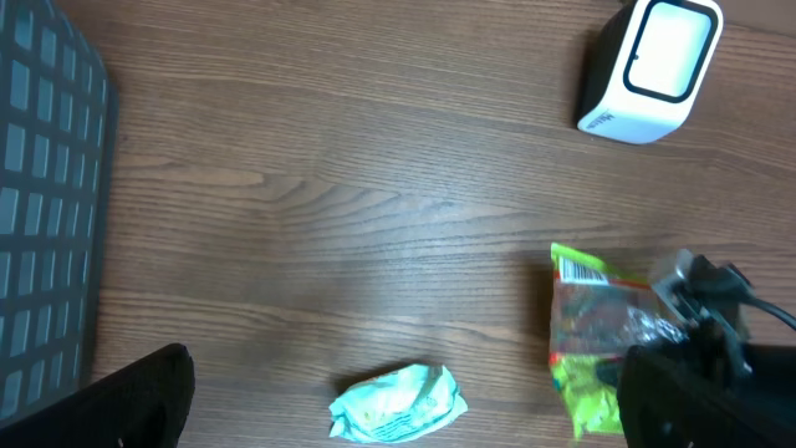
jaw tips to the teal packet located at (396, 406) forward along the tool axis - 0.173 m
